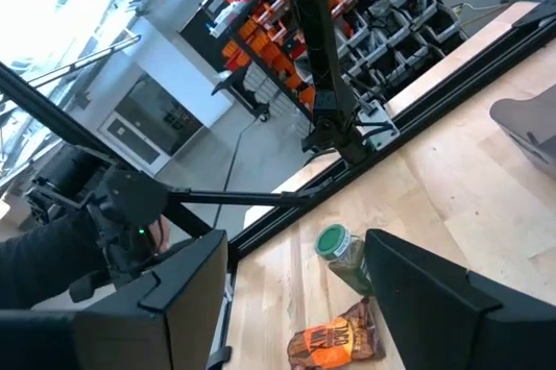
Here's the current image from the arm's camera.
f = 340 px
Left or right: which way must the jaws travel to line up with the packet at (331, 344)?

Should be right.

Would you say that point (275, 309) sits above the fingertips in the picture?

No.

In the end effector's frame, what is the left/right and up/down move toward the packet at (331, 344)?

Shift 72 millimeters to the right and 268 millimeters down.

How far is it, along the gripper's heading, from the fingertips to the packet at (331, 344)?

Still 216 millimeters.

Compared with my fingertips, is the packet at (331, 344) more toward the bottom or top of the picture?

The packet at (331, 344) is nearer the bottom of the picture than the fingertips.

